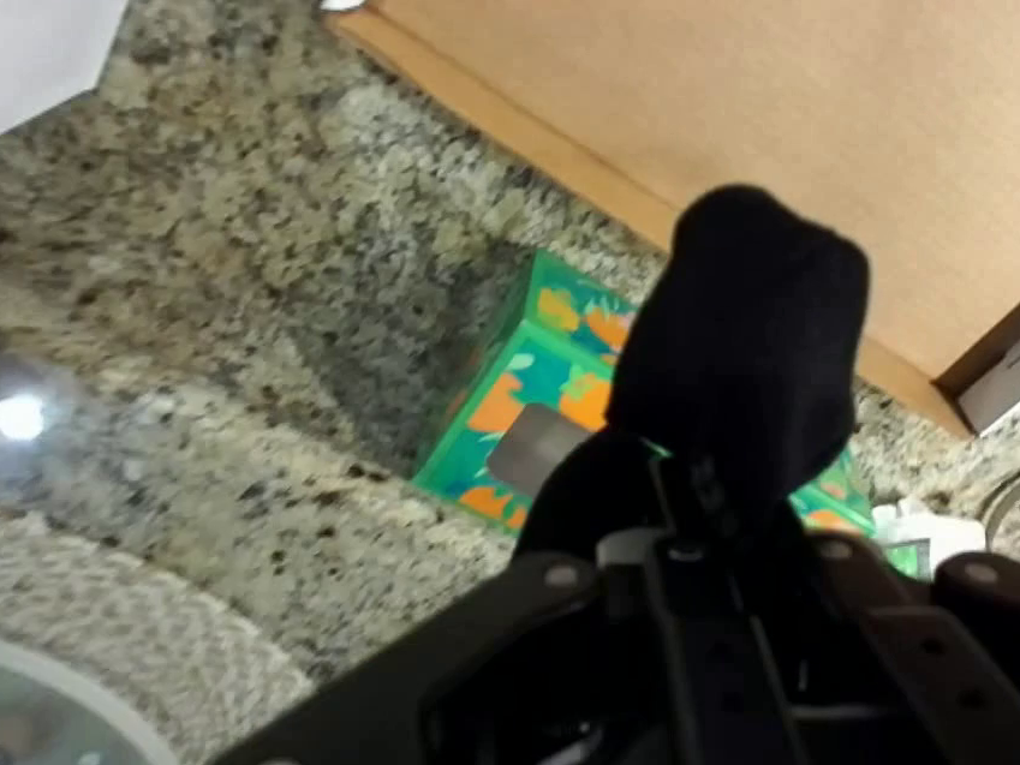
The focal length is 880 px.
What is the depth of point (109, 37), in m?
0.434
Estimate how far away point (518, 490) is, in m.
0.471
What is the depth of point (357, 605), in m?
0.499
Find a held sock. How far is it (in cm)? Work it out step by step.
Location: (745, 350)
Edges: (708, 457), (810, 221)
Size in the image = √((810 − 708)² + (457 − 221)²) = 257 px
Actual size ≈ 4.1 cm
Distance = focal length × actual size / size in the image = 880 × 4.1 / 257 = 14.0 cm
